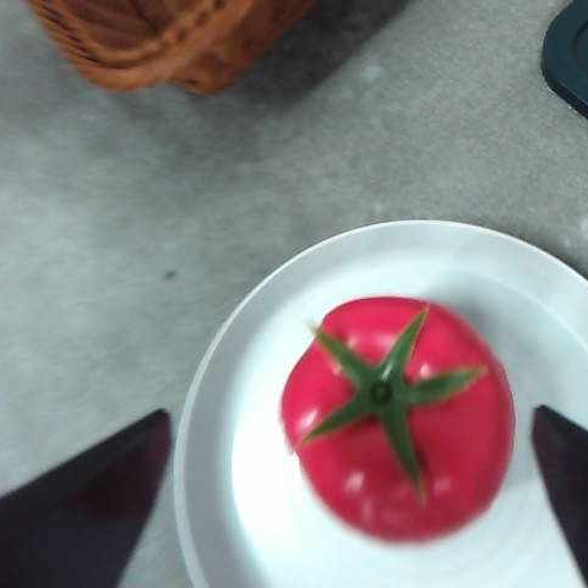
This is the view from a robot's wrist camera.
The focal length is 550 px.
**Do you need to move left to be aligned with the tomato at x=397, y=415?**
no

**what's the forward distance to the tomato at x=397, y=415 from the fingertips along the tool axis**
0.030 m

